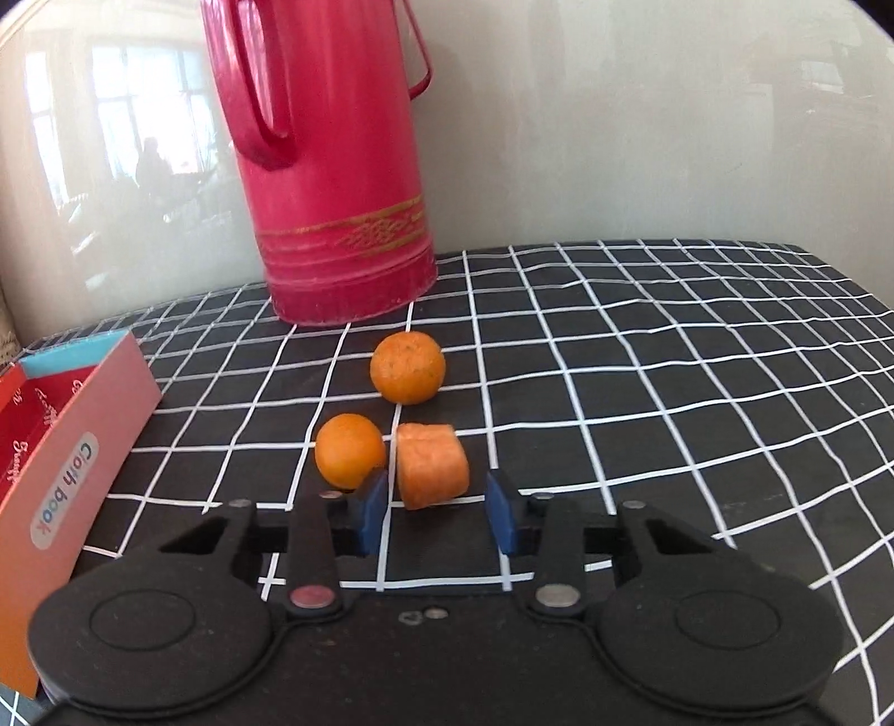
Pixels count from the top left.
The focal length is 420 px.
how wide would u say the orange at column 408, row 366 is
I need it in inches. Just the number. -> 1.5
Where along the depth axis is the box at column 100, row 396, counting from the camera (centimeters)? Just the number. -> 18.7
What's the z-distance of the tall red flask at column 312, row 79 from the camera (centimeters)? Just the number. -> 20.6
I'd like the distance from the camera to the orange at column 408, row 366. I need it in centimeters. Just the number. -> 20.5
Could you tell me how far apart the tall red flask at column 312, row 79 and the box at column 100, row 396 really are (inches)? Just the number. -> 9.3
